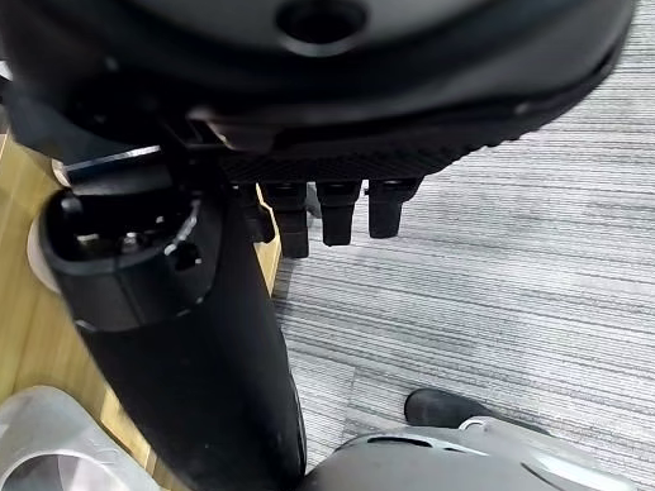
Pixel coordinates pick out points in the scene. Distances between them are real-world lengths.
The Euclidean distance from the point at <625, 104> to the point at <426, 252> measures 0.323 m.
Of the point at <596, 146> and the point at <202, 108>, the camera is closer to the point at <202, 108>.
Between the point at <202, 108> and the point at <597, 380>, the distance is 0.609 m.
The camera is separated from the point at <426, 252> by 0.587 m.
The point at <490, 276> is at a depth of 0.559 m.
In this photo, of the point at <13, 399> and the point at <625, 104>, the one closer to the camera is the point at <13, 399>.
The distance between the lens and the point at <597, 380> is 0.505 m.
